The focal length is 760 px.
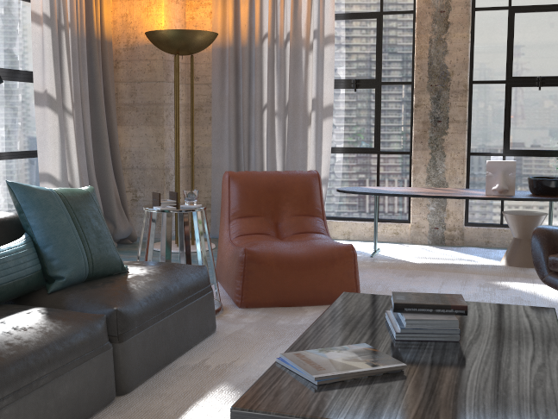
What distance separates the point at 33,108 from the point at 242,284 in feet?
8.73

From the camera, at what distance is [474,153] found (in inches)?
267

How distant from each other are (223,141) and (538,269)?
3.83 m

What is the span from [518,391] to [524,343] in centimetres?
52

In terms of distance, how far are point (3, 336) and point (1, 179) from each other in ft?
11.3

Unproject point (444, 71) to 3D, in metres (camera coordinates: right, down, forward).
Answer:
(1.44, -1.21, 6.71)

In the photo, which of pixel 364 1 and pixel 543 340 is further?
pixel 364 1

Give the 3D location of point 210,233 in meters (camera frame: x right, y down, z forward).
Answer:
(-0.64, 0.22, 7.17)

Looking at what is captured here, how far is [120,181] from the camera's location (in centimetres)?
666

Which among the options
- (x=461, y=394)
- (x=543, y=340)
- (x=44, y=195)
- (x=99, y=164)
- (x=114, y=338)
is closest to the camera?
(x=461, y=394)

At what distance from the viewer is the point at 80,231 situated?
330 cm

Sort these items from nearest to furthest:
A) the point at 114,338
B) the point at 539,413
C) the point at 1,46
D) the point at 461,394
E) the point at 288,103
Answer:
the point at 539,413 < the point at 461,394 < the point at 114,338 < the point at 1,46 < the point at 288,103

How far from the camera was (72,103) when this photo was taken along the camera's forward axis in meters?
5.99

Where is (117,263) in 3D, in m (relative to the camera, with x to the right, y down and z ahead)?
(-0.73, 0.24, 3.44)

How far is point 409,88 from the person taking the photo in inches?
272

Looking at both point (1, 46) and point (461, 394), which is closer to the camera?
point (461, 394)

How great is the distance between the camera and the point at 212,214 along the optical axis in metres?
7.20

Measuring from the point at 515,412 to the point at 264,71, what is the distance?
533cm

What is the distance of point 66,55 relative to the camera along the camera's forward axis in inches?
234

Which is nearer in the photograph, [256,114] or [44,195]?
[44,195]

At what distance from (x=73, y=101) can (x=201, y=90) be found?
1.58 m

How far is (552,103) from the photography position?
21.6 feet

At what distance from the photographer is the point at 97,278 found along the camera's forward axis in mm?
3352
